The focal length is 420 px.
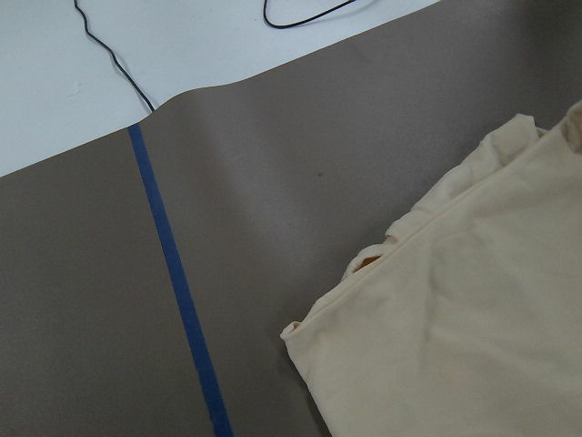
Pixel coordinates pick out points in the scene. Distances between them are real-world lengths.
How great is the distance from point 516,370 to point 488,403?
2.5 centimetres

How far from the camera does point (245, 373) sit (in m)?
0.25

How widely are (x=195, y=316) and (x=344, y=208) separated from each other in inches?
4.87

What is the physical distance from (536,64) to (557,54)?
0.02 meters

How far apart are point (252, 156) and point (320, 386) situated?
17.2 cm

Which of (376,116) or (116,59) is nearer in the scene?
(376,116)

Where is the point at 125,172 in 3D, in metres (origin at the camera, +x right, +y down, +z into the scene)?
(-0.130, -0.038, 0.333)

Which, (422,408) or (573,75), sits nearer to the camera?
(422,408)

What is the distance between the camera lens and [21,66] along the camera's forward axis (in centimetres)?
57.2

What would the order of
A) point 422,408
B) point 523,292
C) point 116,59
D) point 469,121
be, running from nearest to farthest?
point 422,408, point 523,292, point 469,121, point 116,59

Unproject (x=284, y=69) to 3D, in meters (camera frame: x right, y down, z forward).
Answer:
(-0.006, -0.129, 0.361)

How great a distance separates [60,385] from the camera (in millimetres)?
264

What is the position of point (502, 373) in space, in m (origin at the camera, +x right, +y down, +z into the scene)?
(0.118, 0.085, 0.236)

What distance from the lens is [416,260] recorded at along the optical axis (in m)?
0.27

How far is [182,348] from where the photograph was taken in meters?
0.27

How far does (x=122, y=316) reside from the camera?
0.28 m

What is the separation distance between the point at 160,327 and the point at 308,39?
40.1 centimetres

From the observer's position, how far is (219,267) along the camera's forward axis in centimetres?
28.7

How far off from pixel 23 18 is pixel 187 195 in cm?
52.1

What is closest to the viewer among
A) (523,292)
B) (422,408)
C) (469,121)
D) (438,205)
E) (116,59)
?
(422,408)

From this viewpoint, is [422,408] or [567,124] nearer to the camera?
[422,408]

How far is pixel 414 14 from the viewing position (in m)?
0.37

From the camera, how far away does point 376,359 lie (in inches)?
9.75
